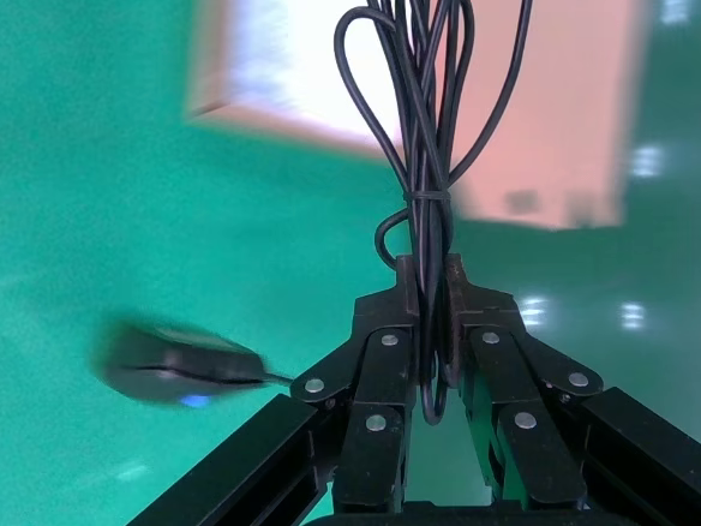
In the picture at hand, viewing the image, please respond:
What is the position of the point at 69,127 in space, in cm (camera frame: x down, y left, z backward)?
(-7.7, 15.9, -31.1)

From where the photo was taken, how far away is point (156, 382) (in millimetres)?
353

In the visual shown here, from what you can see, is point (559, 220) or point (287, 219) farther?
point (559, 220)

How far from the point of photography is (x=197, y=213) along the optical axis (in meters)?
0.356

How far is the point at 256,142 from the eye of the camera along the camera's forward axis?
0.371 meters

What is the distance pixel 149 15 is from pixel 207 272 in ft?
0.531

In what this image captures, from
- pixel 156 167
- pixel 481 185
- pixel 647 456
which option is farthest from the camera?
pixel 481 185

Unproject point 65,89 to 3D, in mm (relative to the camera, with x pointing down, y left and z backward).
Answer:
(-97, 159, -308)

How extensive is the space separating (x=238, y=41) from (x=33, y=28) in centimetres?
11.5

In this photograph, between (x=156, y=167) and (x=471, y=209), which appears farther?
(x=471, y=209)

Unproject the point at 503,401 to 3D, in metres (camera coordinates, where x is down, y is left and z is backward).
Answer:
(0.025, -0.028, -0.092)

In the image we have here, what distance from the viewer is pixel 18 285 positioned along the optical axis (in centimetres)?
30.8

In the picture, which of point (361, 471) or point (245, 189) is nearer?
point (361, 471)

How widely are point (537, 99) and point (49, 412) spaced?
0.470 m

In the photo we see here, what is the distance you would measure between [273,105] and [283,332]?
0.165 m

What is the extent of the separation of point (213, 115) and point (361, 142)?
118 mm

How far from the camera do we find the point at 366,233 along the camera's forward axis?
43.3cm

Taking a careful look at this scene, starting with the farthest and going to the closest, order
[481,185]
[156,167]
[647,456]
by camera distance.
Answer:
[481,185] → [156,167] → [647,456]

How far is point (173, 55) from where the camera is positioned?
336mm

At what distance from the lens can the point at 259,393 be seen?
0.395 m

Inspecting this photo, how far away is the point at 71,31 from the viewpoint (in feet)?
1.004

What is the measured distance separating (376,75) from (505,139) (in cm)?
15.5

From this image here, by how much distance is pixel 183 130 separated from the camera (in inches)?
13.58
